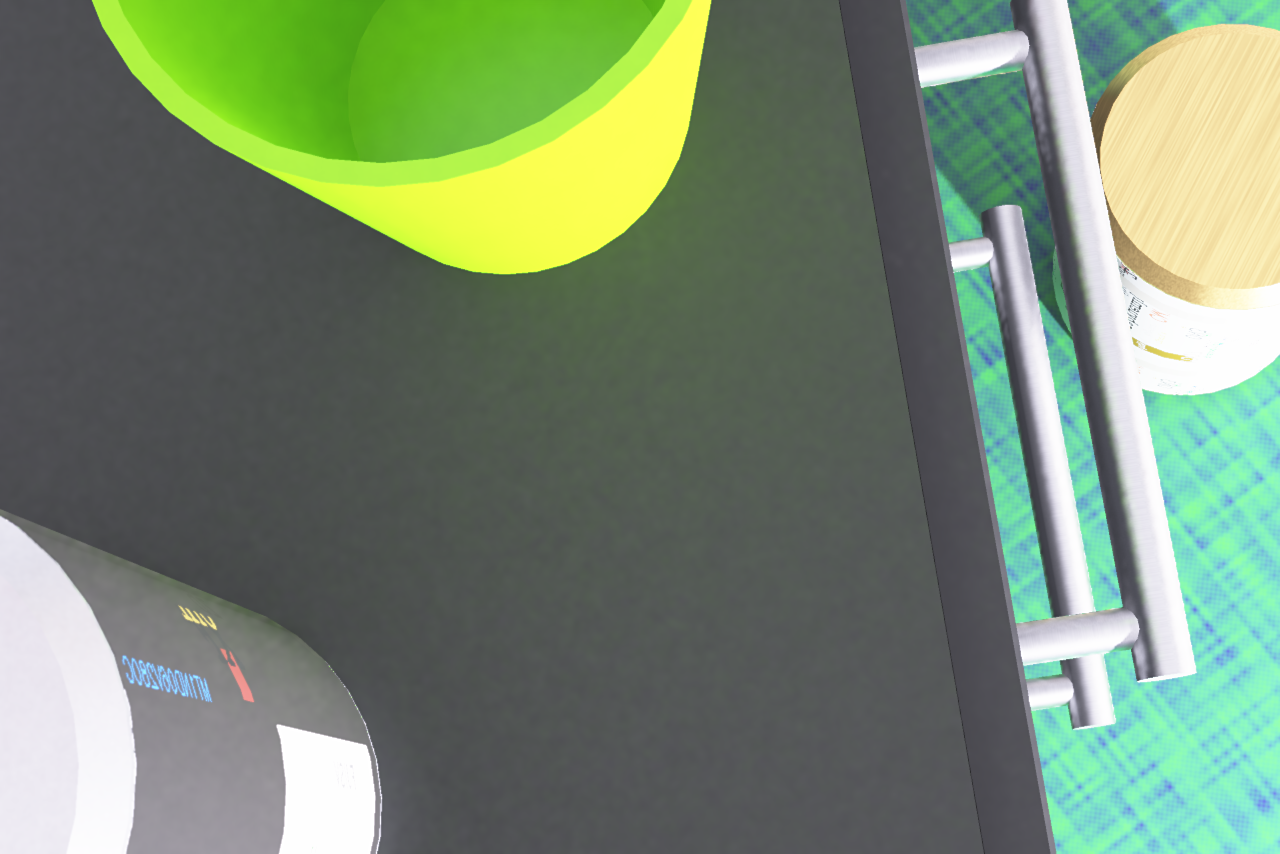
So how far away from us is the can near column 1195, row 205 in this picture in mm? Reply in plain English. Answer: The z-distance from the camera to the can near column 1195, row 205 is 548mm.
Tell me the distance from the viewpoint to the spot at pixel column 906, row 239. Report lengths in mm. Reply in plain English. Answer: The depth of the spot at pixel column 906, row 239 is 368mm.
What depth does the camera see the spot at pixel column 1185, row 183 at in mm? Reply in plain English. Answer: The spot at pixel column 1185, row 183 lies at roughly 549mm from the camera.
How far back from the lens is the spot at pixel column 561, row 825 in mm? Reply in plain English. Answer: The camera is separated from the spot at pixel column 561, row 825 by 336mm.
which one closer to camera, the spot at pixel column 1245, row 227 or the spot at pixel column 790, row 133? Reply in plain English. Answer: Of the spot at pixel column 790, row 133 and the spot at pixel column 1245, row 227, the one nearer the lens is the spot at pixel column 790, row 133.
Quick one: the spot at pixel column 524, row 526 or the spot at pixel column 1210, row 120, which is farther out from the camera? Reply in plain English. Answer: Of the spot at pixel column 1210, row 120 and the spot at pixel column 524, row 526, the one with the larger depth is the spot at pixel column 1210, row 120.
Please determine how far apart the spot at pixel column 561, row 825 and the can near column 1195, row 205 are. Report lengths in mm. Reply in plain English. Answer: Measured point to point, the spot at pixel column 561, row 825 and the can near column 1195, row 205 are 283mm apart.
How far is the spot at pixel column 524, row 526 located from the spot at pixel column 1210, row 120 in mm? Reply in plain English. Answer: The estimated distance from the spot at pixel column 1210, row 120 to the spot at pixel column 524, row 526 is 276mm.
